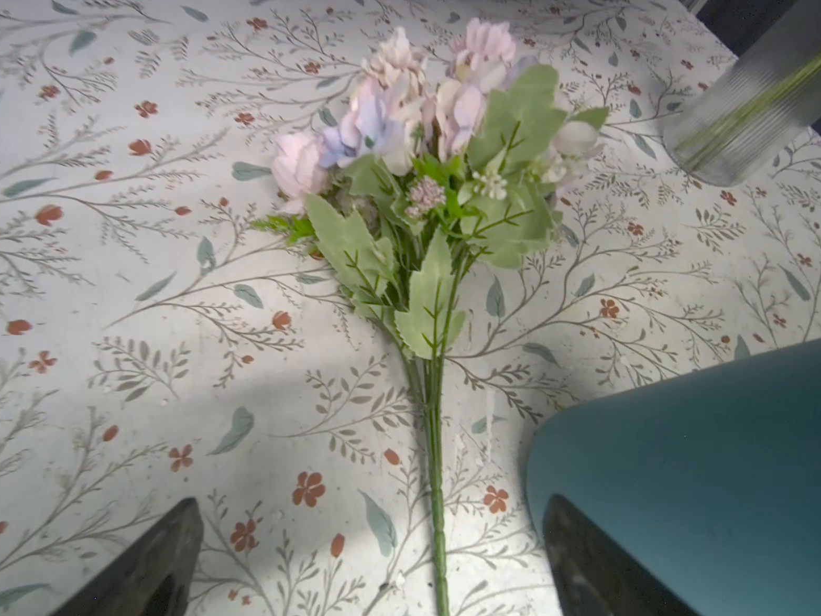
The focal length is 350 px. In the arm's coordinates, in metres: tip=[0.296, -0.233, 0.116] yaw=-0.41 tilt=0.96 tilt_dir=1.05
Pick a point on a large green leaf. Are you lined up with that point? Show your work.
Large green leaf: at (420, 324)
Where the gripper would land if it went straight down: (338, 517)
Error right in the picture ≈ 0.039 m
Error up in the picture ≈ 0.087 m
Picture right, in the arm's axes = (cos(yaw), sin(yaw)) = (cos(-0.41), sin(-0.41)) = (0.917, -0.399)
Picture up, in the arm's axes = (-sin(yaw), cos(yaw)) = (0.399, 0.917)
Move = error right * picture right + error up * picture up = 0.039 * (0.917, -0.399) + 0.087 * (0.399, 0.917) = (0.070, 0.064) m
Goal = tip + move = (0.296, -0.233) + (0.070, 0.064) = (0.366, -0.169) m
Distance to move = sqrt(0.070^2 + 0.064^2) = 0.095 m
Lined up (within 0.02 m)? 0.095 >= 0.02, so no
